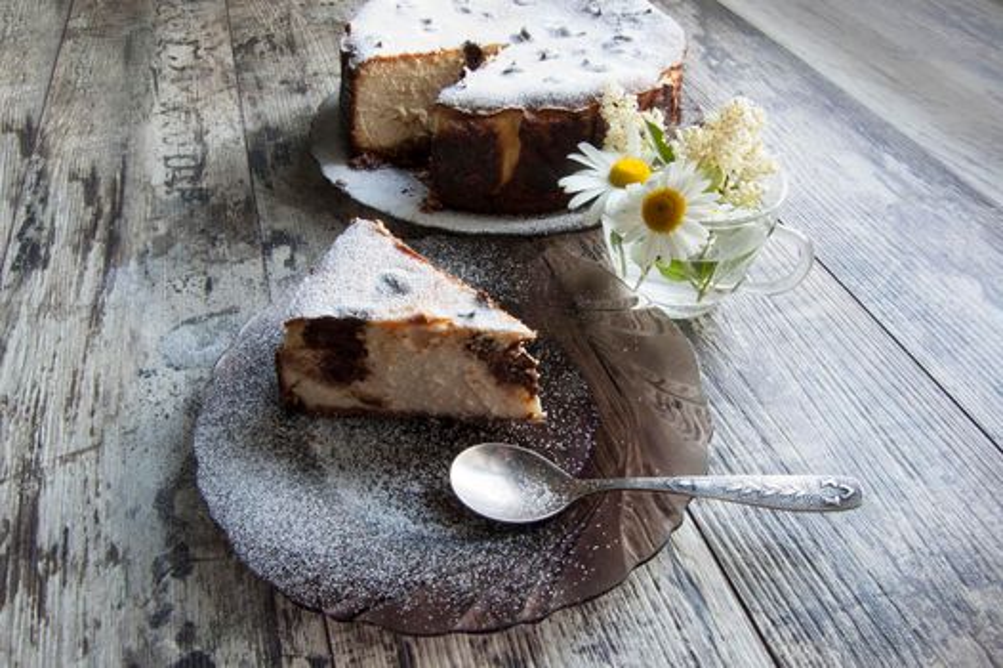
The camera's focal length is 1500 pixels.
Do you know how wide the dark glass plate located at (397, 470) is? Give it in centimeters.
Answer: About 17.7cm, judging by the image.
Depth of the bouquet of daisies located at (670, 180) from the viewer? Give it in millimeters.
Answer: The depth is 579mm.
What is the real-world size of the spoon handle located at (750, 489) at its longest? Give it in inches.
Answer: My estimate is 3.9in.
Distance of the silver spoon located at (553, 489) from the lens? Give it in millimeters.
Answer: Estimated at 533mm.
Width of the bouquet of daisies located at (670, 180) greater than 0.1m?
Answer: No
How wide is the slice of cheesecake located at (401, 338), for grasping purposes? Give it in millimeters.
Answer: Just about 61mm.
